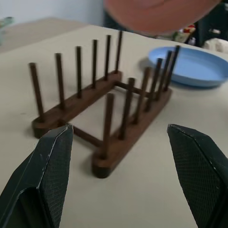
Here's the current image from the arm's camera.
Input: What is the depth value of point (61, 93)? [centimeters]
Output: around 24.7 centimeters
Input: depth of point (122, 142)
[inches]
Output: around 8.8 inches
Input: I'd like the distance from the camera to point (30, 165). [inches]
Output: around 2.5 inches
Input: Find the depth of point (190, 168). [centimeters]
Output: around 8.2 centimeters
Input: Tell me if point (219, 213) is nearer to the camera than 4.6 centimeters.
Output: no
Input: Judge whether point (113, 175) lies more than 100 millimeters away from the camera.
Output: yes
